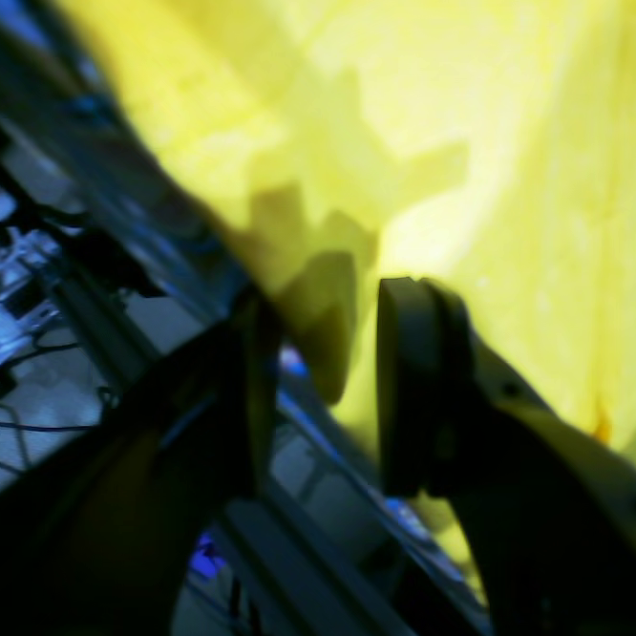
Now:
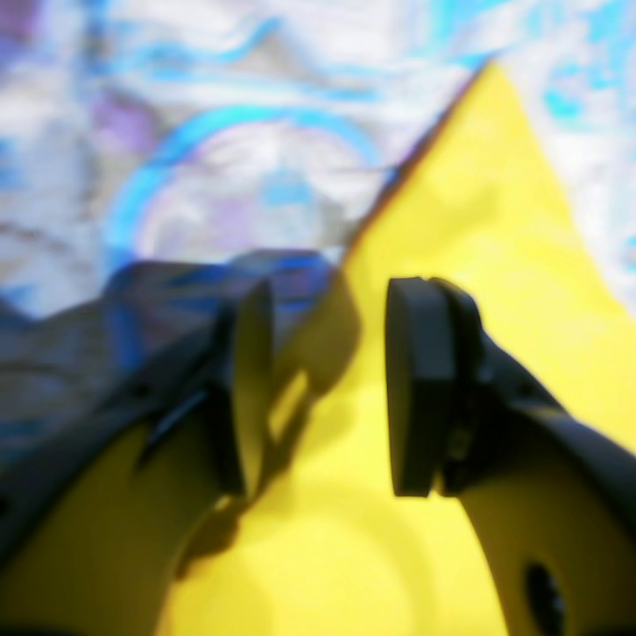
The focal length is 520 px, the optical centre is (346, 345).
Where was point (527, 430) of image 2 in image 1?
on the gripper
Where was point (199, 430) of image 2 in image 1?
on the gripper
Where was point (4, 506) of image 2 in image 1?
on the gripper
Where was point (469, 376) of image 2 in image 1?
on the gripper
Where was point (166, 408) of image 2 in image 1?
on the gripper
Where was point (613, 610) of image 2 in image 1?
on the gripper
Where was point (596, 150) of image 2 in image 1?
out of view
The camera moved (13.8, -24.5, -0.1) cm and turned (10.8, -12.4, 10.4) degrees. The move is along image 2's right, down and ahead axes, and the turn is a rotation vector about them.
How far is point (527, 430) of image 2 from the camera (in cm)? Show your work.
Match in image 1: it moves with the camera, so can't triangulate
Depth ≈ 7.7 cm
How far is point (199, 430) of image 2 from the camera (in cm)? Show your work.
Match in image 1: it moves with the camera, so can't triangulate
Depth ≈ 8.9 cm
